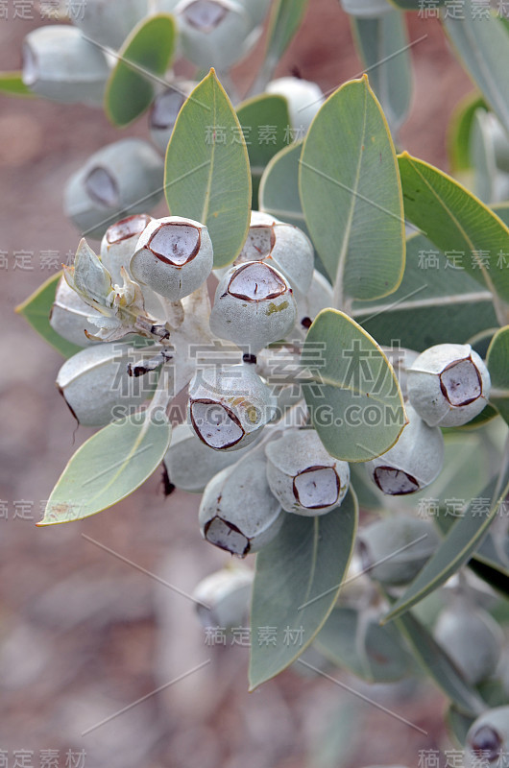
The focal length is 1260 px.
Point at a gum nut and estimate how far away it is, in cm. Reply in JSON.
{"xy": [240, 508], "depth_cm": 28.8}
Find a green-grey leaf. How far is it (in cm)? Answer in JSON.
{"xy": [353, 195], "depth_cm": 28.9}
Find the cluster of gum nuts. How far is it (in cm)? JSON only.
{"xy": [247, 396], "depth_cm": 26.0}
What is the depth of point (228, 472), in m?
0.294
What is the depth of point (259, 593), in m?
0.319
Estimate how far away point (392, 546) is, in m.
0.369
